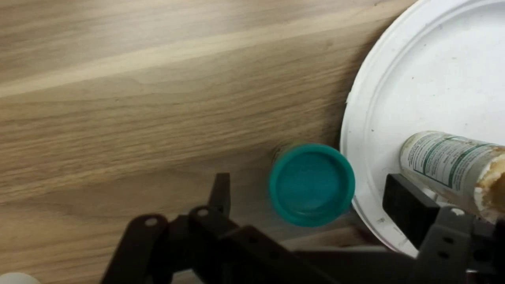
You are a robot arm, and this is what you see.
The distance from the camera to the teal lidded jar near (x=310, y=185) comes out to 172 millimeters.
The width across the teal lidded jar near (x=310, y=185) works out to 51 millimeters.
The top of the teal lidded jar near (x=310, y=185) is 55 millimeters above the table.
